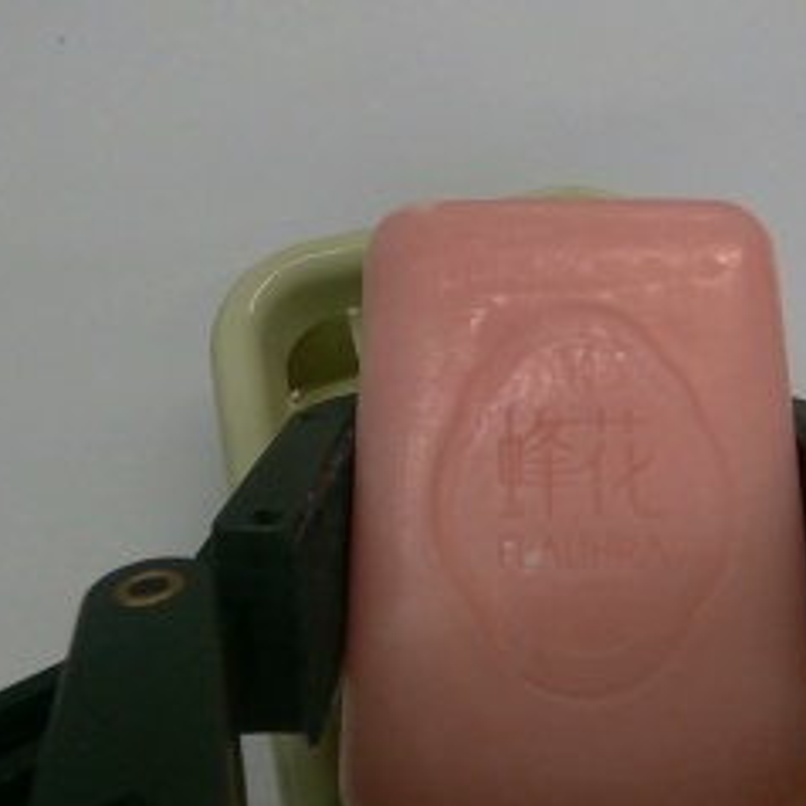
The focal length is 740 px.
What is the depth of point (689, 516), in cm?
7.9
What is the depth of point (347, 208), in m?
0.176
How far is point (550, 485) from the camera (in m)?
0.079
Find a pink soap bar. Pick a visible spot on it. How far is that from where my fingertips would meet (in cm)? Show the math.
Where the fingertips would meet: pixel (547, 455), depth ≈ 11.4 cm
Pink soap bar: pixel (580, 662), depth ≈ 7.5 cm
Forward = object depth - fingertip depth = 7.5 - 11.4 = -3.9 cm
Right of the fingertips ≈ 0.0 cm
Down from the fingertips ≈ 1.9 cm
Distance = sqrt(forward^2 + right^2 + down^2) = sqrt((-3.9)^2 + 0.0^2 + 1.9^2) = 4.3 cm
